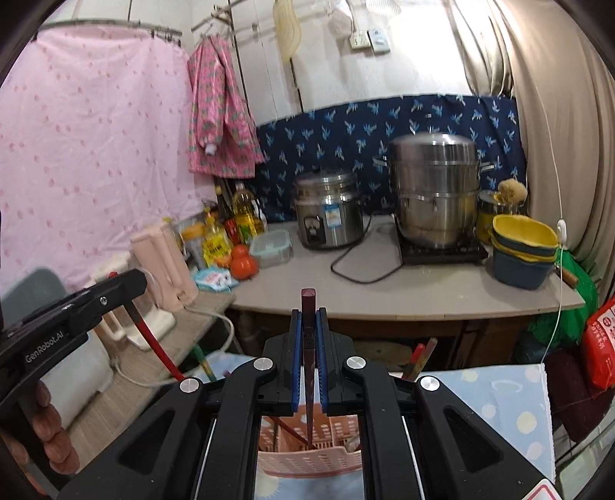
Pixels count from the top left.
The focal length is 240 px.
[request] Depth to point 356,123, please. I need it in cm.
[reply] 84.6
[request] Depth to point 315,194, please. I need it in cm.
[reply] 77.2
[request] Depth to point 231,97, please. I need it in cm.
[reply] 81.8
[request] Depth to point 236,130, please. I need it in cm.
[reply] 88.6
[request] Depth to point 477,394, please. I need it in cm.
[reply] 29.8
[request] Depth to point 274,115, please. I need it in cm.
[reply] 102.0
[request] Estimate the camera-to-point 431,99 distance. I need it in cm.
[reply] 69.3
